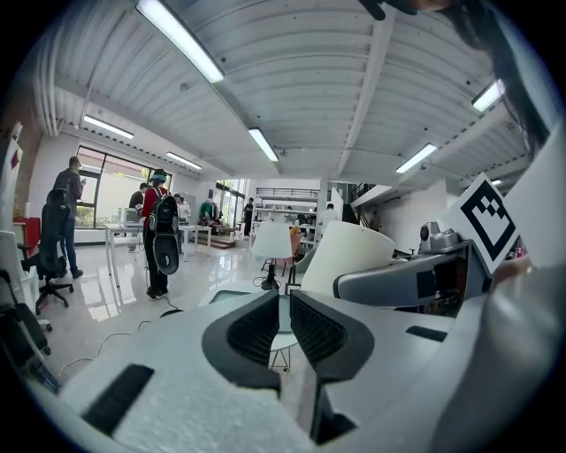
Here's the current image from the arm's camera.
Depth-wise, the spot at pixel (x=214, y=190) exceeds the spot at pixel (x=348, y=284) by 5.00 metres.
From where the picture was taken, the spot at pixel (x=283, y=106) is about 1.73 metres away.
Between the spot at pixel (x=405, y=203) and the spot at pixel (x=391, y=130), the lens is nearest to the spot at pixel (x=391, y=130).
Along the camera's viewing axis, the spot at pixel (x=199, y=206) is 4.91 metres out.
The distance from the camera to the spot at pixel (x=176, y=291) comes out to 1.41 metres.
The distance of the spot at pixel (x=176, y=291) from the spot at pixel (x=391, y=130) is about 4.30 metres.
